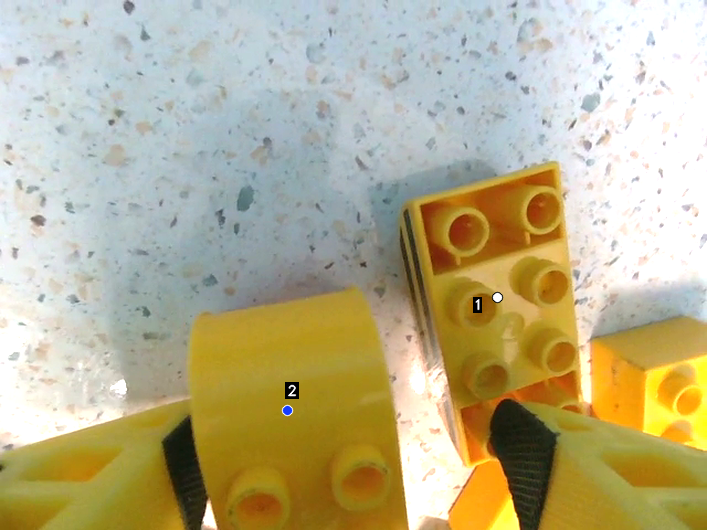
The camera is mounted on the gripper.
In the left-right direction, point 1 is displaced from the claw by 2.8 cm right.
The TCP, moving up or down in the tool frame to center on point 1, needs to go 2.8 cm up.
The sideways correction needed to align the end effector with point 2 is 1.1 cm left.
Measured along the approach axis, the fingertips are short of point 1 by 0.7 cm.
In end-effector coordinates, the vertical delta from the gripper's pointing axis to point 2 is 2.1 cm up.
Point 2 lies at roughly 6.8 cm from the camera.
